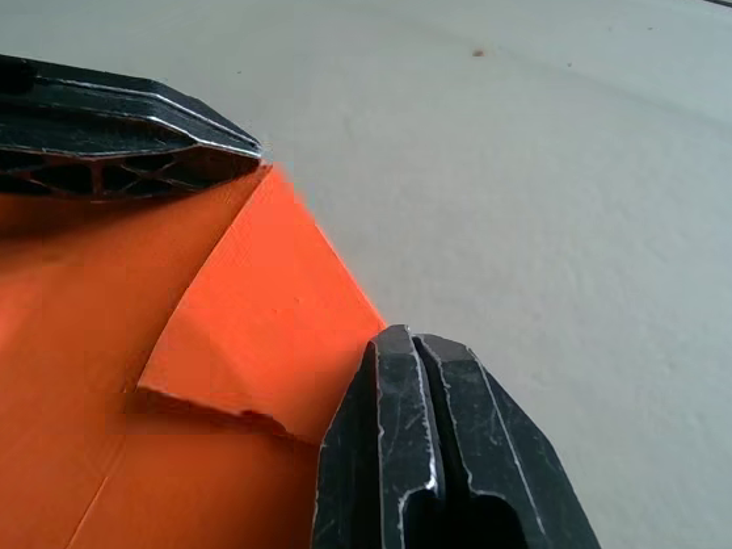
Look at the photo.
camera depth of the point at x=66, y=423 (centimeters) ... 9.8
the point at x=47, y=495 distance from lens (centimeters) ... 9.0
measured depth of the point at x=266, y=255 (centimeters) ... 11.8
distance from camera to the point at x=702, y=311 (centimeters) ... 10.6
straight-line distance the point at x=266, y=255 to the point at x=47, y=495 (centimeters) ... 6.2
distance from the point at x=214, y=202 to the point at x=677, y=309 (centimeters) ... 11.0
